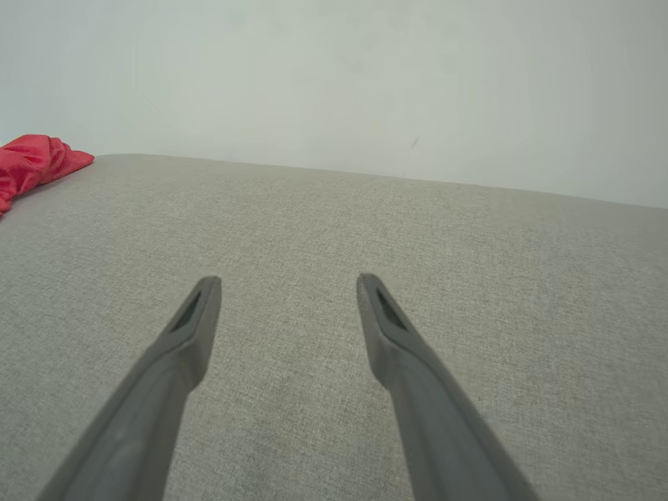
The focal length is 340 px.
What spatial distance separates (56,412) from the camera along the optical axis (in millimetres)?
171

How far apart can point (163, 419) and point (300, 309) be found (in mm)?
161

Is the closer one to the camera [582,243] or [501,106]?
[582,243]

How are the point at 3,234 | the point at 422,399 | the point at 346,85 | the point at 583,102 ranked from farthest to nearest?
the point at 346,85, the point at 583,102, the point at 3,234, the point at 422,399

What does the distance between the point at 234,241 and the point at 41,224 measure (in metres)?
0.226

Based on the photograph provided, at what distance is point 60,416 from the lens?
0.169m

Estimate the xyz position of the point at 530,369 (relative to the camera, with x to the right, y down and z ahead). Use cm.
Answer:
(10.5, 6.4, 18.6)

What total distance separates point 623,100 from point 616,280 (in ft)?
1.120

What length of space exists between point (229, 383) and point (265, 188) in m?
0.244

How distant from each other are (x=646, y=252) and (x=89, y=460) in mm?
364

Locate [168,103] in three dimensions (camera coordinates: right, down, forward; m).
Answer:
(-0.324, -0.288, 0.651)

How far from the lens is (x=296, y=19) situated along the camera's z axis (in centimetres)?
52.3

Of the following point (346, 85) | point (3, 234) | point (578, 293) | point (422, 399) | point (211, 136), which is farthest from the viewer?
point (211, 136)

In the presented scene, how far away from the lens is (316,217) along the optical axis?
321 millimetres

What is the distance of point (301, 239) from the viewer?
0.942 feet

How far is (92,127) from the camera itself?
2.419 ft

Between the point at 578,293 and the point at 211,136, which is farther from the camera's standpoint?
the point at 211,136

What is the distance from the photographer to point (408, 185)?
15.79 inches

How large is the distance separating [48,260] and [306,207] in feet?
0.787

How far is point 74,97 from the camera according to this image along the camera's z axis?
0.709 meters

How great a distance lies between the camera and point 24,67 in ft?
2.331

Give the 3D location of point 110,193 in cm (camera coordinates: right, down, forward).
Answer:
(-26.7, -7.0, 38.4)
